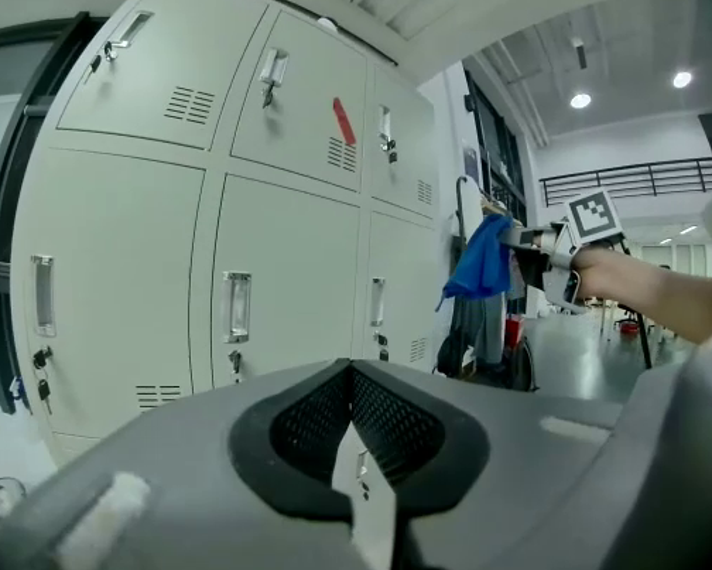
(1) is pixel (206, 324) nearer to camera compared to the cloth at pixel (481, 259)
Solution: yes
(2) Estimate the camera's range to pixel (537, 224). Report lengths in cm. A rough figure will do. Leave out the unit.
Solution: 457
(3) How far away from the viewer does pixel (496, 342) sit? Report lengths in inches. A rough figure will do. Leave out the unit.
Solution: 47
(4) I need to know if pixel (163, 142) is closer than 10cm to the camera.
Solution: no
